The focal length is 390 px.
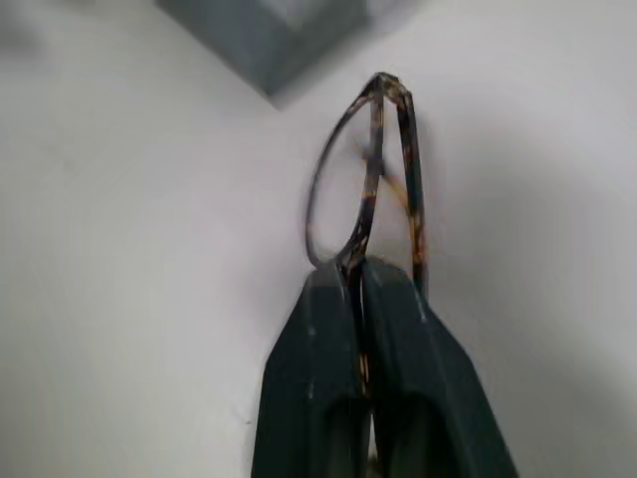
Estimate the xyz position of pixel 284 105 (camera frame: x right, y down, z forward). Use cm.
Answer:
(-1.1, -5.3, 15.6)

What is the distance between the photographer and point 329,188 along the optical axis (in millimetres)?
135

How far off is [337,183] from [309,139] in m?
0.02

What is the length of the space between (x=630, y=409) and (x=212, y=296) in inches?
4.90

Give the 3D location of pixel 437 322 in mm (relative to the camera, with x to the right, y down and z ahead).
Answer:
(22, 15, 69)

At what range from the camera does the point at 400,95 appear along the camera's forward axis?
0.14m

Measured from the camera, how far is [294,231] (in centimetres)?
13.5

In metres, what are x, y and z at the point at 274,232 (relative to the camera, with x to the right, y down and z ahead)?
(-0.014, -0.002, 0.137)

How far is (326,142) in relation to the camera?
0.14 metres

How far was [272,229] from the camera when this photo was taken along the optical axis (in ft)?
0.45

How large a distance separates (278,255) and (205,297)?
0.092 feet

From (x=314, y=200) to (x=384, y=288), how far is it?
68mm

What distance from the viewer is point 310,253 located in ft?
0.43

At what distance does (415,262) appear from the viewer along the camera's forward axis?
0.12m

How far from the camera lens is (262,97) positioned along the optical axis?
16.0 cm

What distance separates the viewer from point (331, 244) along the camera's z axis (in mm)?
128
